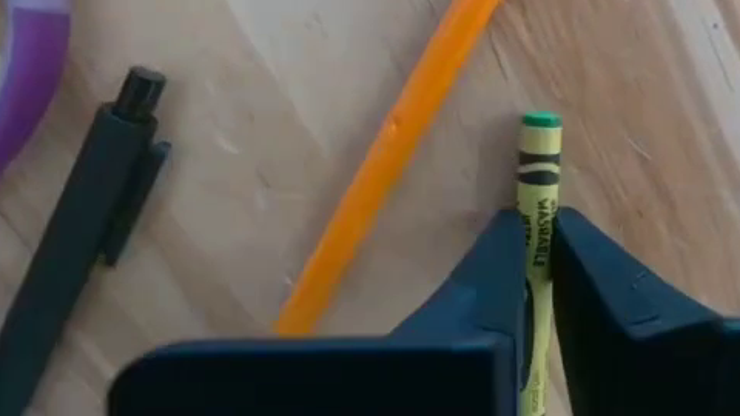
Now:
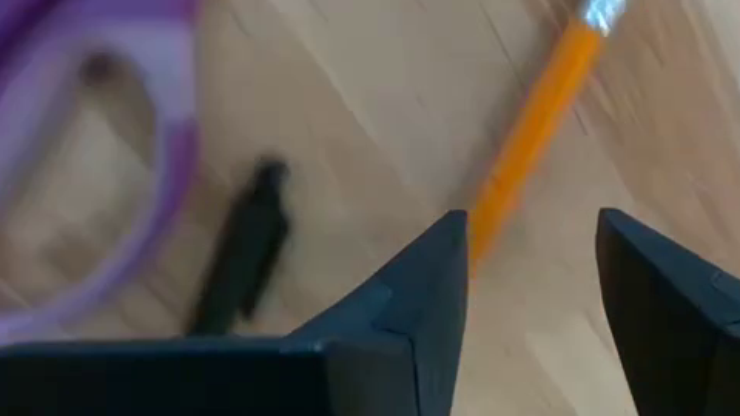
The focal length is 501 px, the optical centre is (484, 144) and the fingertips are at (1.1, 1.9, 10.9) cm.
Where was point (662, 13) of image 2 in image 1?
out of view
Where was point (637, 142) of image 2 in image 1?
[565, 92]
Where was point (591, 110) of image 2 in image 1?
[511, 49]
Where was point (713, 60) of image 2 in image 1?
[652, 3]
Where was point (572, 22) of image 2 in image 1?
out of view
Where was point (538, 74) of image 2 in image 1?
out of view
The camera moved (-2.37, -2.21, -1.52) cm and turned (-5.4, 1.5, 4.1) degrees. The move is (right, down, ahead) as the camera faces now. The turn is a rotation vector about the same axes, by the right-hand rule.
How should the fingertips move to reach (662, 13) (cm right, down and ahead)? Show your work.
Same point in image 1: out of view, so can't triangulate
Estimated depth ≈ 11.2 cm
Right of the camera = (x - centre x) · depth / focal length = (662 - 484) · 11.2 / 501 = 4.0 cm
Down from the camera = (y - centre y) · depth / focal length = (13 - 144) · 11.2 / 501 = -2.9 cm
From the fingertips = (right, down, depth) - fingertips = (4.0, -2.9, 11.2) - (1.1, 1.9, 10.9) = (2.9, -4.8, 0.3) cm
Between the fingers? no
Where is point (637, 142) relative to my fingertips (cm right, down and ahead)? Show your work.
Same point in image 1: (565, 92)
Lens distortion: small
Corrected for the turn = (565, 92) rotated by (5.4, -1.5, -4.1) degrees = (547, 39)
Shift in y = 39 - 142 = -103 px
Pixels from centre = 39 - 144 = -105 px
Depth = (focal length · move down - pixels from centre · move ahead) / shift = (501 · (-2.21) - (-105) · (-1.52)) / (-103) = (-1107.21 - 159.6) / (-103) = -1266.81 / (-103) = 12.3 cm
Right of the camera = (x - centre x) · depth / focal length = (637 - 484) · 12.3 / 501 = 3.8 cm
Down from the camera = (y - centre y) · depth / focal length = (142 - 144) · 12.3 / 501 = 0.0 cm
From the fingertips = (right, down, depth) - fingertips = (3.8, 0.0, 12.3) - (1.1, 1.9, 10.9) = (2.7, -1.9, 1.4) cm
Between the fingers? no
